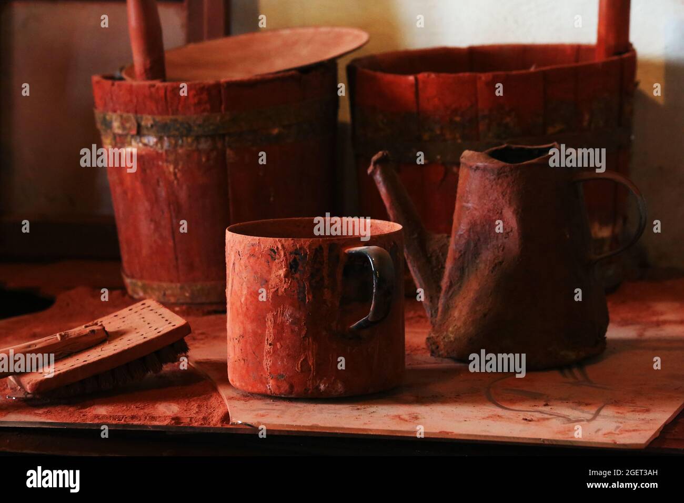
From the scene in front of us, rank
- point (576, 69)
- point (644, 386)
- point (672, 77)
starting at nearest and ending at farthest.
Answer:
point (644, 386) < point (576, 69) < point (672, 77)

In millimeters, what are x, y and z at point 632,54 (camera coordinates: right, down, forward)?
(738, -500, 2330)

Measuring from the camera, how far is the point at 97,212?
3025 millimetres

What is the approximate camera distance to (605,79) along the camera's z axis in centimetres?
225

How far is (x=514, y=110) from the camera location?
7.21ft

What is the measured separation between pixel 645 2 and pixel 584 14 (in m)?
0.17

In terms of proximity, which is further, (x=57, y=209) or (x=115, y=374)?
(x=57, y=209)

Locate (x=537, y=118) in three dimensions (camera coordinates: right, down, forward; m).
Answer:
(0.47, -0.32, 2.21)

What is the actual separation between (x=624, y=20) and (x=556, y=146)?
76 centimetres

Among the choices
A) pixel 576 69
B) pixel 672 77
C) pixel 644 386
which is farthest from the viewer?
pixel 672 77

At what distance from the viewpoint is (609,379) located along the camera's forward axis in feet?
5.60

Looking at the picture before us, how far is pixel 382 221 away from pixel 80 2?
167cm

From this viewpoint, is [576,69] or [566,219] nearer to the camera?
[566,219]

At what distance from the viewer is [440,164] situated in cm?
228

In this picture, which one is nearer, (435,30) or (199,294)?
(199,294)

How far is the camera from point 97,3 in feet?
9.46

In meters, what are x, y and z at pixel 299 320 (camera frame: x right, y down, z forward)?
(-0.07, 0.12, 1.54)

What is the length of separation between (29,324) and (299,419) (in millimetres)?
1020

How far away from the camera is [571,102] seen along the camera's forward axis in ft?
7.25

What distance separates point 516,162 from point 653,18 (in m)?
1.00

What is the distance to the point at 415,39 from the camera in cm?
276

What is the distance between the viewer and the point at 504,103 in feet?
7.20
